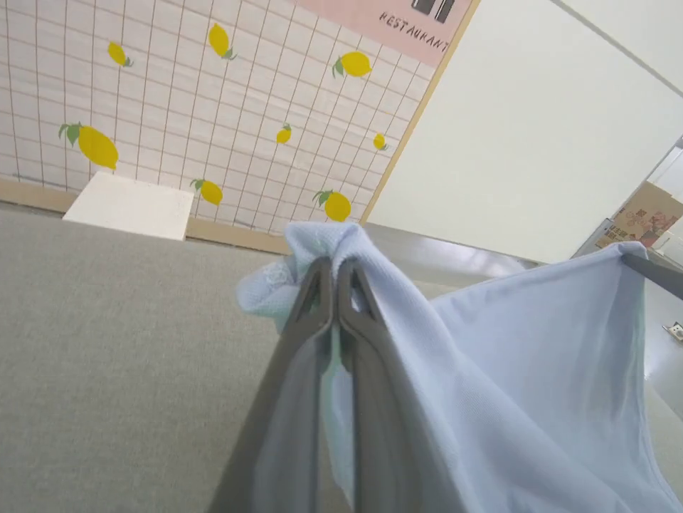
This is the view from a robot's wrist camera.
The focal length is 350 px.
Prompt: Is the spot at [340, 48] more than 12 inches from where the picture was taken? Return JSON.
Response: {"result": true}

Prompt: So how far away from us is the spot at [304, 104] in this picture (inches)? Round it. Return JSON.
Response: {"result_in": 31}

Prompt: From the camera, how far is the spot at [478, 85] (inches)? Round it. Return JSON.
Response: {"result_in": 40}

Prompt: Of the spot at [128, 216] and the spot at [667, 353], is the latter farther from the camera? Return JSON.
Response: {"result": true}

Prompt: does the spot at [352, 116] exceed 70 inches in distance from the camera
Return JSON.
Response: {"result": false}

